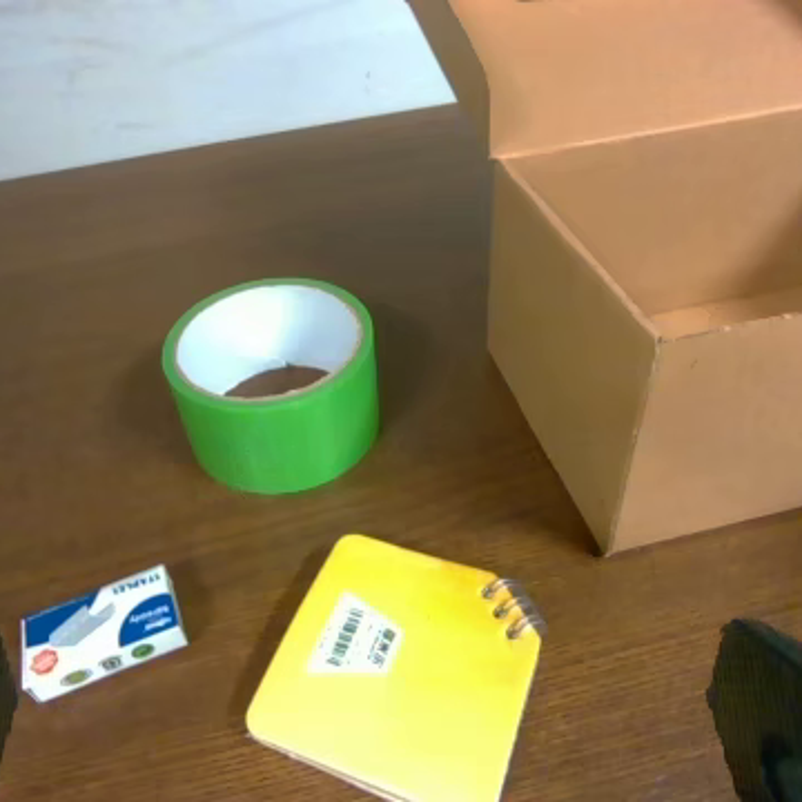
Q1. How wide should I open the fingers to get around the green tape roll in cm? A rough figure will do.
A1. around 8 centimeters

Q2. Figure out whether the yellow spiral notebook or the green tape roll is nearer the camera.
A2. the yellow spiral notebook

